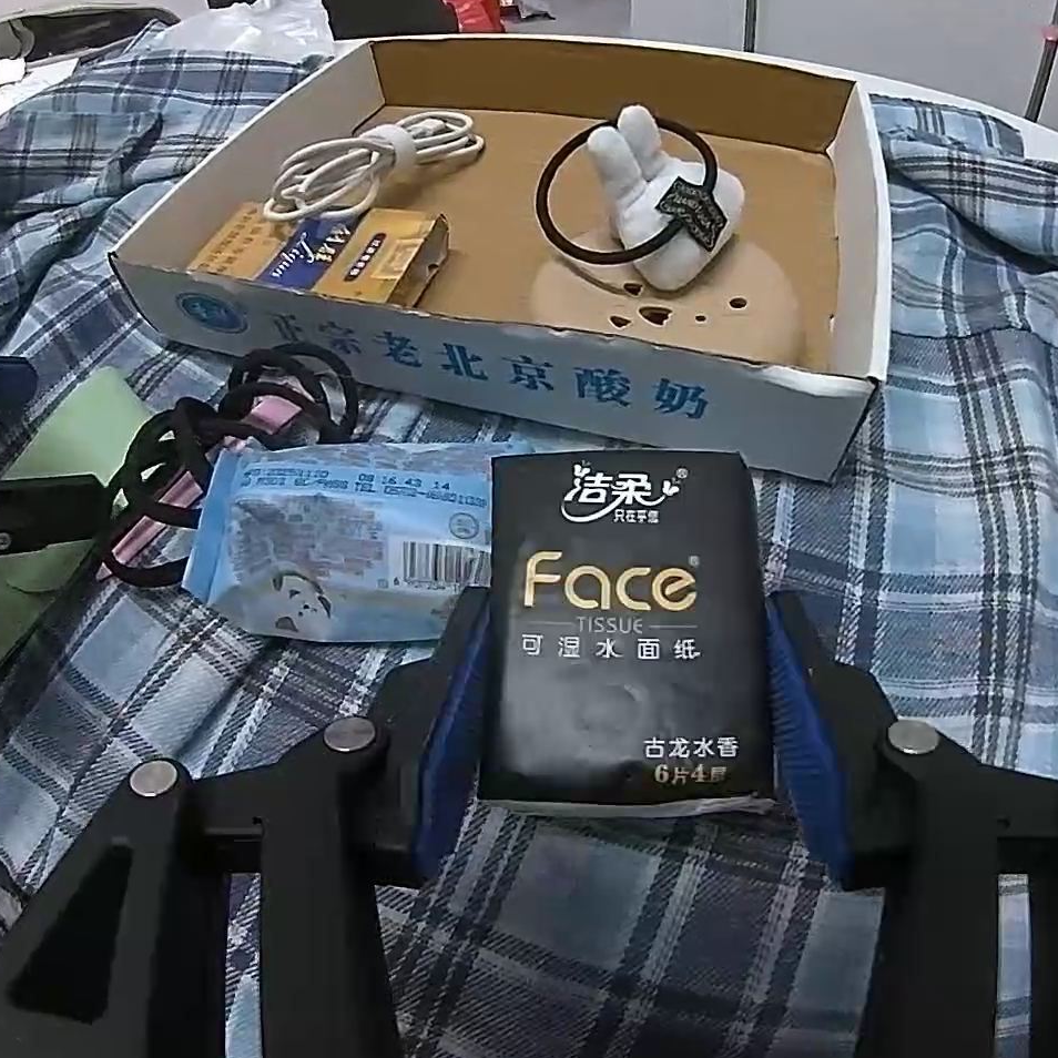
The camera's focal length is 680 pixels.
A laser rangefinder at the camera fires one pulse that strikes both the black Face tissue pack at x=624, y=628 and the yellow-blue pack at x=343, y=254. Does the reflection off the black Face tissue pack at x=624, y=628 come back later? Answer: No.
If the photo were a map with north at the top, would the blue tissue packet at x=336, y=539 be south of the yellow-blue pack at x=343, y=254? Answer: Yes.
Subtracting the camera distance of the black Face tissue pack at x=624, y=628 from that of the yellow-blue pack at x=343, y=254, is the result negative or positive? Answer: Positive.
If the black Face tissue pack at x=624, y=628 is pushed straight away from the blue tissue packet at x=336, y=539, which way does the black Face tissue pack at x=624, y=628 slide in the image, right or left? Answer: Right.
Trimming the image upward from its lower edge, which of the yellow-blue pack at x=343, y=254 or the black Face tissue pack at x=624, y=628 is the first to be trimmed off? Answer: The black Face tissue pack.
